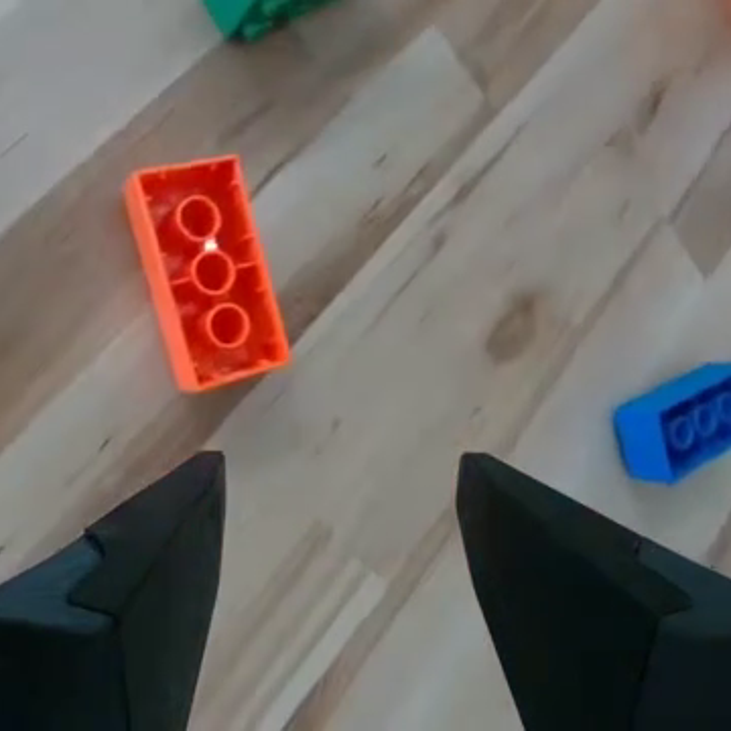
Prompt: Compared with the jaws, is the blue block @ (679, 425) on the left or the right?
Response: right

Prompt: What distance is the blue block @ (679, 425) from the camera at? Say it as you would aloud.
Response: twenty-eight centimetres

